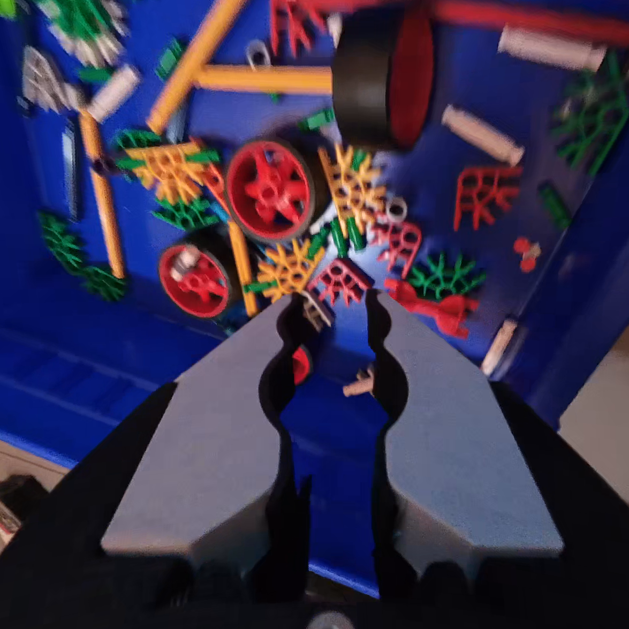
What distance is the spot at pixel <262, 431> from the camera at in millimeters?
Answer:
81
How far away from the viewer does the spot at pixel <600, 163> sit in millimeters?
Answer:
151
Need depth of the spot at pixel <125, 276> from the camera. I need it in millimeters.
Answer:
262
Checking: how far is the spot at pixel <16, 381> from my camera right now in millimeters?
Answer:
219
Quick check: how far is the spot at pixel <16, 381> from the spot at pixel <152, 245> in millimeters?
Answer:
96
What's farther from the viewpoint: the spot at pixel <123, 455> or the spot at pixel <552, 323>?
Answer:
spot at pixel <552, 323>
